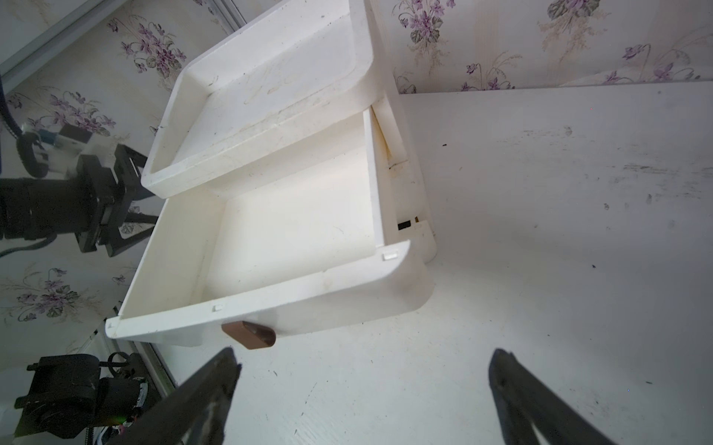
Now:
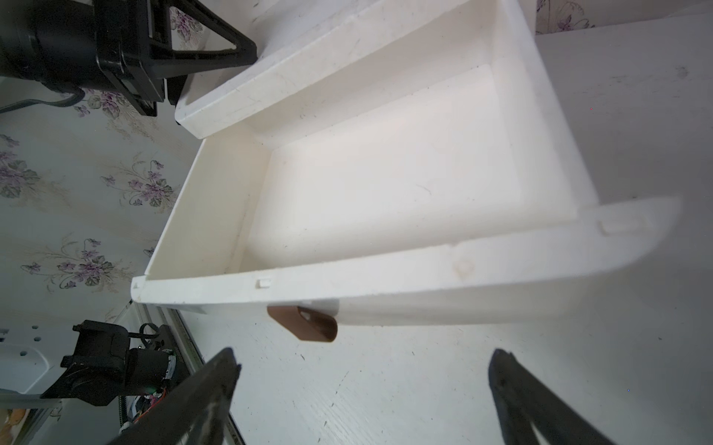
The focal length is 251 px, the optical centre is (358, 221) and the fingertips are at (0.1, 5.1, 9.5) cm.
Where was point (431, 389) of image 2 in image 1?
[386, 391]
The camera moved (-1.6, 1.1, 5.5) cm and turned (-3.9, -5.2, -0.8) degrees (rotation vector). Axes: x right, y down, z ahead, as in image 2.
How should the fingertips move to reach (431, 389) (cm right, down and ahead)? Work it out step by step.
Match in image 1: (386, 391)
Lens distortion: small
Without the rotation = (386, 391) rotated by (3.9, 5.2, 0.8) degrees = (405, 370)
Shift in x = 405 - 431 = -26 px
Pixels from centre = 405 - 358 = 47 px
Depth = (focal length * move right - pixels from centre * move ahead) / shift = (251 * (-1.6) - 47 * 5.5) / (-26) = (-401.6 - 258.5) / (-26) = -660.1 / (-26) = 25.4 cm
Right of the camera: about 7.4 cm
Down from the camera: about 16.0 cm
Offset = (right, down, depth) - fingertips = (7.4, 16.0, 25.4) - (0.1, 5.1, 9.5) = (7.3, 10.9, 15.9) cm
Between the fingers? no
